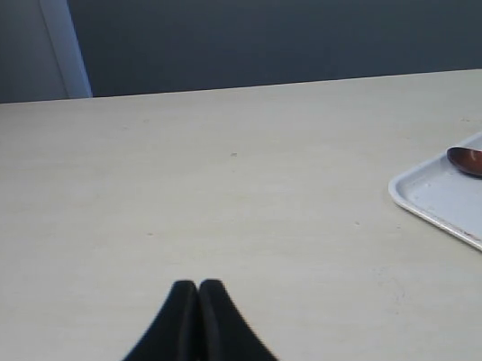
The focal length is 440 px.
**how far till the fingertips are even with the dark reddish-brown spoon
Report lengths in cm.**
32.1

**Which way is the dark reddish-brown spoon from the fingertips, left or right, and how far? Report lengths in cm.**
26.7 right

